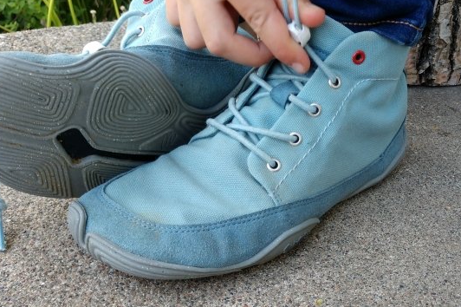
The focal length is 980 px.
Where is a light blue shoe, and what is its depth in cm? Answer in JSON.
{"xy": [258, 166], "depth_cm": 67.7}
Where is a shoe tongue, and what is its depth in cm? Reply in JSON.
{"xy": [286, 87], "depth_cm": 69.9}
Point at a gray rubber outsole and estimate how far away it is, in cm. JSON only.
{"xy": [185, 271], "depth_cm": 64.6}
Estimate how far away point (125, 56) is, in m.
0.704
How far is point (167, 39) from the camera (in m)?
0.746
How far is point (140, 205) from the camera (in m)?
0.664
